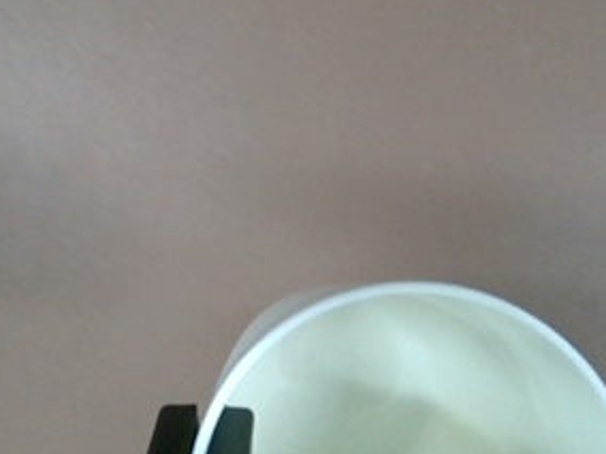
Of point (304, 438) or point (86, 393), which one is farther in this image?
point (86, 393)

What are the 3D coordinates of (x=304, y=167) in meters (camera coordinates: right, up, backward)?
(0.000, 0.028, -0.388)

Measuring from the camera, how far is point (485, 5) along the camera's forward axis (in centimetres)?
38.5

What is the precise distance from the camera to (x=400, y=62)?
15.18 inches

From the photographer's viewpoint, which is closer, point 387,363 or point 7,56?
point 387,363

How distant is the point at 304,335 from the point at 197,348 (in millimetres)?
184

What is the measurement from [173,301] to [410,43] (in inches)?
6.47

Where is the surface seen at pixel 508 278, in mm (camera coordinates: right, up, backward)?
(96, -23, -396)

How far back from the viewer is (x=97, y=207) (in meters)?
0.386

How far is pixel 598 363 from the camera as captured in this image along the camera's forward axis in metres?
0.401

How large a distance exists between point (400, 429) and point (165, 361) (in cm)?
19.7

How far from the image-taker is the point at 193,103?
384 millimetres

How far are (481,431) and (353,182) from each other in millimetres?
201

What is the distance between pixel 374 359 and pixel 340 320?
1.3 cm

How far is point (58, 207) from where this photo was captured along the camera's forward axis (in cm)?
38.5

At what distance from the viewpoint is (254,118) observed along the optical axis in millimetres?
385

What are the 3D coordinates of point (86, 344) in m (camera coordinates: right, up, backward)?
(-0.103, -0.055, -0.391)

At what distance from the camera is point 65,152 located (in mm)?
383

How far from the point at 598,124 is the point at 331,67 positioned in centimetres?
12.7

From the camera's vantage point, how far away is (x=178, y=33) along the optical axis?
38.1 cm
